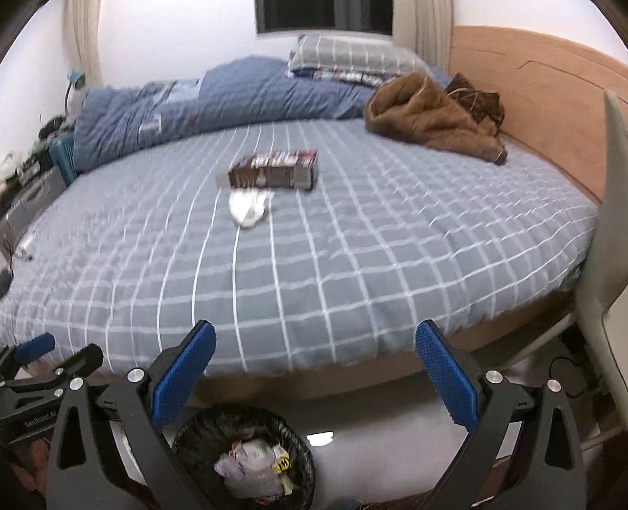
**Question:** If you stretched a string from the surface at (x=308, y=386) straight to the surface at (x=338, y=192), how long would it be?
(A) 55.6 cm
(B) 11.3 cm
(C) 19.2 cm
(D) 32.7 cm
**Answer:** D

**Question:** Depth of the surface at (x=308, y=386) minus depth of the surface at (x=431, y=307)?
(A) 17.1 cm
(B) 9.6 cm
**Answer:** B

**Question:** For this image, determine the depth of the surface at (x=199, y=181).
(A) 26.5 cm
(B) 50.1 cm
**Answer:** B

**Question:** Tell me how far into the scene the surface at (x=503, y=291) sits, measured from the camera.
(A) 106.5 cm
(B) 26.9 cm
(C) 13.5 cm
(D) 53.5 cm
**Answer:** B

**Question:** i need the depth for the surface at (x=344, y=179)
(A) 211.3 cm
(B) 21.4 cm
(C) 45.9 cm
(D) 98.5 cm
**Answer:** C

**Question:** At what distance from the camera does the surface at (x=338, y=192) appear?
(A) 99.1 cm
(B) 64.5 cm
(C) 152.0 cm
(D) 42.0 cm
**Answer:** D

